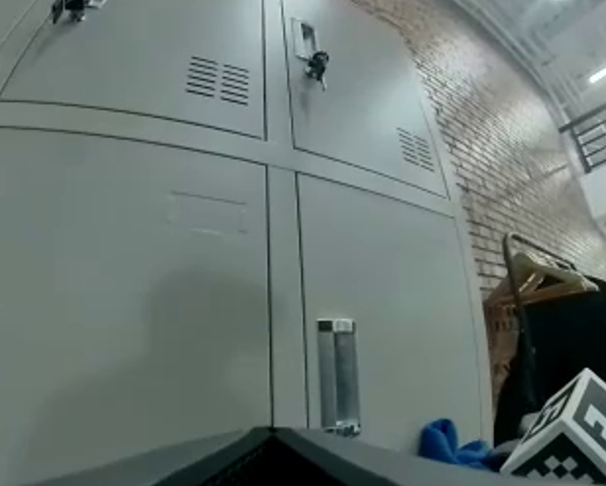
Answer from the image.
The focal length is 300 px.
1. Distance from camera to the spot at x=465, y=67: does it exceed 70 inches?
yes
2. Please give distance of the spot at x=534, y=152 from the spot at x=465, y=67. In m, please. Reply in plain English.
A straight line from the spot at x=534, y=152 to the spot at x=465, y=67 would be 1.185 meters long.
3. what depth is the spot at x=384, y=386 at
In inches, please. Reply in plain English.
The spot at x=384, y=386 appears at a camera distance of 10.3 inches.
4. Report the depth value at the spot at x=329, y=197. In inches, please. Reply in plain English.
From the viewpoint of this photo, the spot at x=329, y=197 is 12.2 inches away.
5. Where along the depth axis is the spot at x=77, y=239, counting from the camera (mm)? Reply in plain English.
The spot at x=77, y=239 has a depth from the camera of 182 millimeters.
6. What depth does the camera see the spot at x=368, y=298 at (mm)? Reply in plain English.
In this image, the depth of the spot at x=368, y=298 is roughly 289 millimeters.
